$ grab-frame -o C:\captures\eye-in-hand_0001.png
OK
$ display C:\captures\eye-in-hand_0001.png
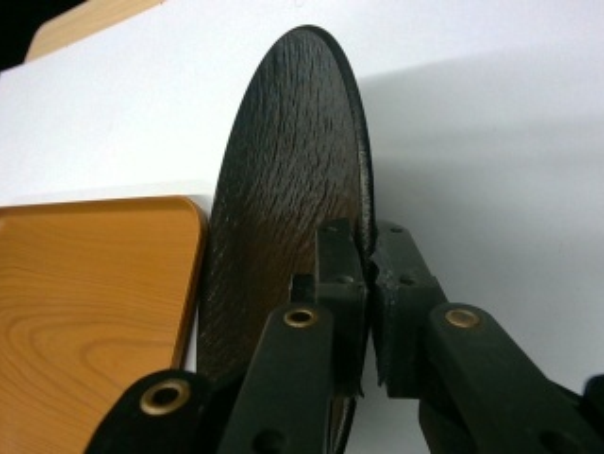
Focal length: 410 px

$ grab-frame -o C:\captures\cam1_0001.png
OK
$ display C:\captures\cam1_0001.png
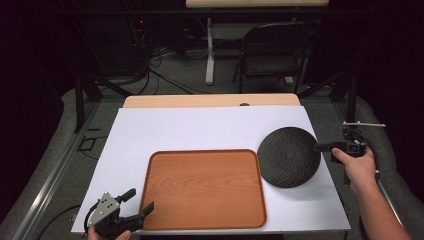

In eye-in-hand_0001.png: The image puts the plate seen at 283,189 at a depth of 0.185m.
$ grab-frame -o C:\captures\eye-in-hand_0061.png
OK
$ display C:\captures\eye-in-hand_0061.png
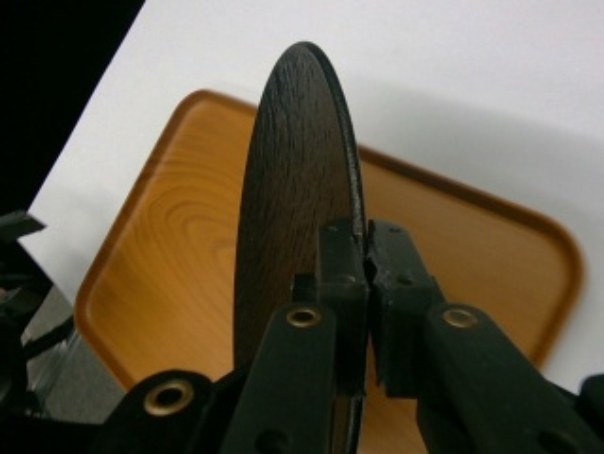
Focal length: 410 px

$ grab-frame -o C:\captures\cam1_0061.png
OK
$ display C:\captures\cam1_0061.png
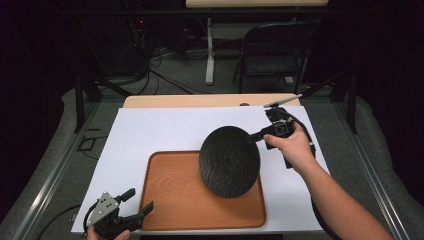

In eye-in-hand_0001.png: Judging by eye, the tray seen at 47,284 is 0.392m from the camera.
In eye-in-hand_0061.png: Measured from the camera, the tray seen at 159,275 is 0.384m away.
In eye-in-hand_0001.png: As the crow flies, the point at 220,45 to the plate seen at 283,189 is 0.228m.
